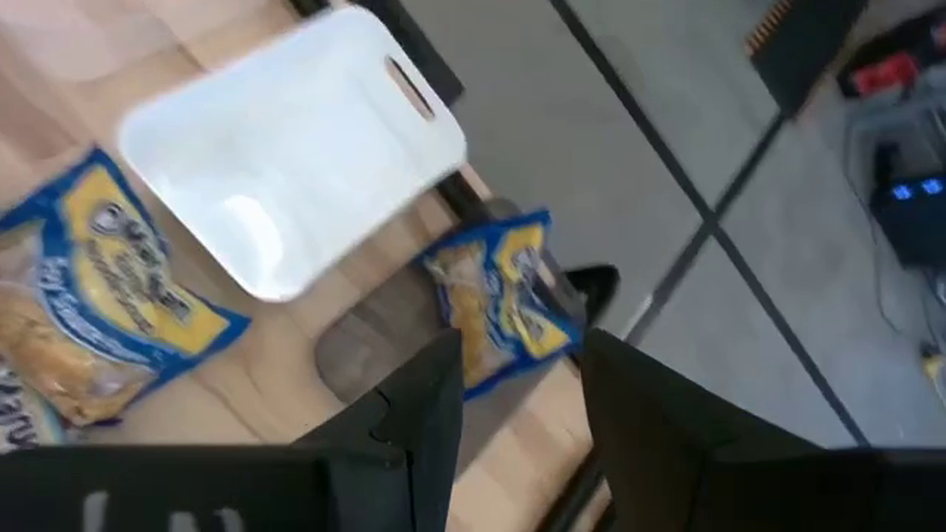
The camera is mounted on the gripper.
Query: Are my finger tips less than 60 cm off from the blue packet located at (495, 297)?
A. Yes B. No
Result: A. Yes
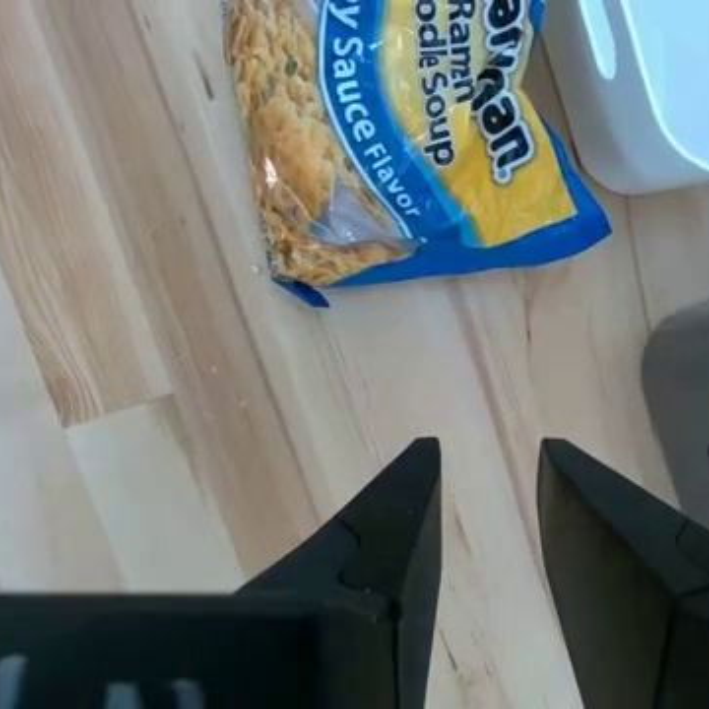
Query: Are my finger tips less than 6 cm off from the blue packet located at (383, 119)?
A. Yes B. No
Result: B. No
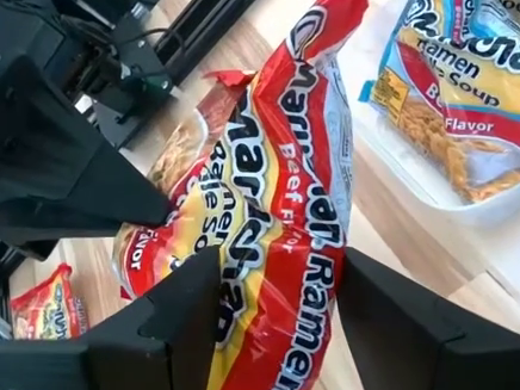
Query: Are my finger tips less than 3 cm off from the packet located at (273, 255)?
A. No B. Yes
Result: B. Yes
